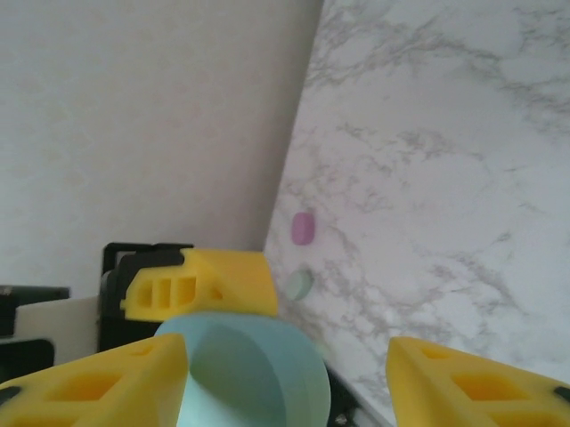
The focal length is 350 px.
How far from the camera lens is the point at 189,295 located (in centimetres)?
12.3

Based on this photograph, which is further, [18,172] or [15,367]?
[18,172]

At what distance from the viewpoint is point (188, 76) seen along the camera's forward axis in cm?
65.6

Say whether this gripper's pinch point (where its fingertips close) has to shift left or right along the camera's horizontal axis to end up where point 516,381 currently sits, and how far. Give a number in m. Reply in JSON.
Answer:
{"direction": "right", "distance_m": 0.043}

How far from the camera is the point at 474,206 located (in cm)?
39.4

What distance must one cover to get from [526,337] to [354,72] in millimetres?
458

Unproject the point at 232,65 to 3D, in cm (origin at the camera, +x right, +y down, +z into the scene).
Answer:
(-10.4, -30.1, 69.7)

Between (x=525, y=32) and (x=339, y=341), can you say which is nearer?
(x=525, y=32)

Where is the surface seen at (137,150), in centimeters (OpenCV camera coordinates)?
(-27.0, -12.0, 64.0)

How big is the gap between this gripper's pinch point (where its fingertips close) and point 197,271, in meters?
0.044

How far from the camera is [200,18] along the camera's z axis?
64.3 centimetres

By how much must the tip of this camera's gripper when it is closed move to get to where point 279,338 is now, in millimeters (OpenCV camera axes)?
(-2, -3, -1)

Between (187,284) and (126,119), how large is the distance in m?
0.585

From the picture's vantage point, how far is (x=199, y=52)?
0.656m

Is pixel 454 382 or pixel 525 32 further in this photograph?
pixel 525 32

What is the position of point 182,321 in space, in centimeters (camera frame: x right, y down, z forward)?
(-3.1, 3.1, 10.4)

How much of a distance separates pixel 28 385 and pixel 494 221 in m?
0.413

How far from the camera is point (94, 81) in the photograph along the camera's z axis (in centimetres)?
57.7

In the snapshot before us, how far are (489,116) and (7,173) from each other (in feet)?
2.239

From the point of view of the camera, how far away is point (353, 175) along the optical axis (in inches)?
22.23

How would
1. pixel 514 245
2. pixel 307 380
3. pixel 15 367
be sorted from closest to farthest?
pixel 307 380 < pixel 15 367 < pixel 514 245

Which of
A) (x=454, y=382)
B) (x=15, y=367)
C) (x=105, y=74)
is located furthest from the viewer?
(x=105, y=74)

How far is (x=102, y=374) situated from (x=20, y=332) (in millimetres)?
95

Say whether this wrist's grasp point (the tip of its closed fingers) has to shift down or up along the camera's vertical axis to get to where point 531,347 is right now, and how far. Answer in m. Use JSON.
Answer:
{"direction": "down", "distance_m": 0.090}

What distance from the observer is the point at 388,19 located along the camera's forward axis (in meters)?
0.540

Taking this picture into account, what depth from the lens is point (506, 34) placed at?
38.6 centimetres

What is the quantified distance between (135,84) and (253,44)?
24.9 cm
